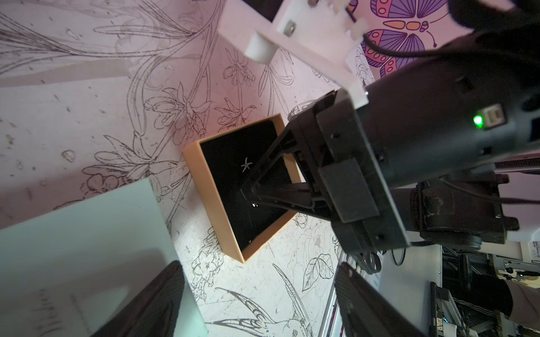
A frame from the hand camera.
- gripper has to go left to reach the box near (222, 156)?
- Yes
- For the tool to point directly at the box near (222, 156), does it move up or down in the camera picture? Reply in plain English.
- In the wrist camera image, pointing straight at the box near (222, 156) requires the gripper to move up.
- How far away does the box near (222, 156) sit from the point where this was shot? (in cm) Reply in plain English.
- In this image, the depth of the box near (222, 156) is roughly 14.5 cm.
